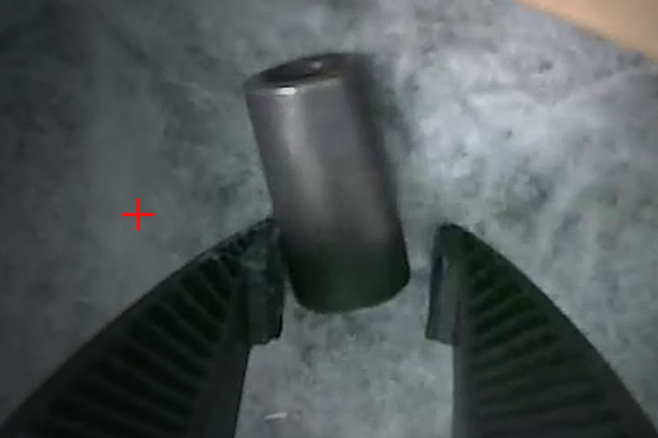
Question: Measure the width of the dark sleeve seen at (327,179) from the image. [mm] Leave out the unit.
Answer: 20

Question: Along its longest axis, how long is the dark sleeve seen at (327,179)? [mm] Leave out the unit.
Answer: 40

